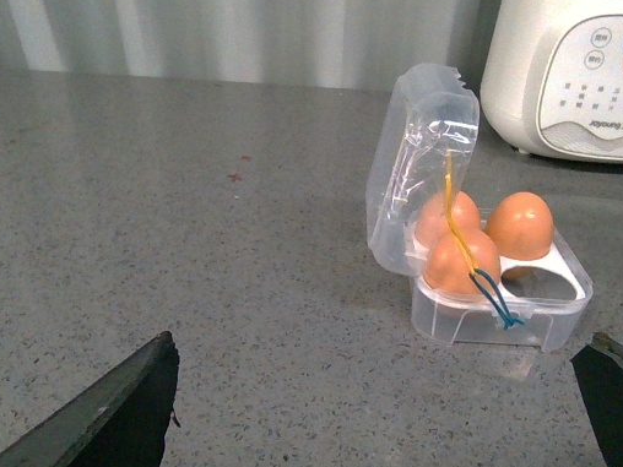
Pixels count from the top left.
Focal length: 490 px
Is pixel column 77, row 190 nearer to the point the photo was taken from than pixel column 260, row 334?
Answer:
no
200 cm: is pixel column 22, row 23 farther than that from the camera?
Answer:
no
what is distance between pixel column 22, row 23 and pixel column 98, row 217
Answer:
54.0 cm
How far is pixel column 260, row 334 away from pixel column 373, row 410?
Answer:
7.9 cm
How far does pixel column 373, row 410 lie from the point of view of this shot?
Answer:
23.1 cm
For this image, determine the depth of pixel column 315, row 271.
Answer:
32.9 cm
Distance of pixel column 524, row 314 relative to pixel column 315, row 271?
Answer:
13.5 cm
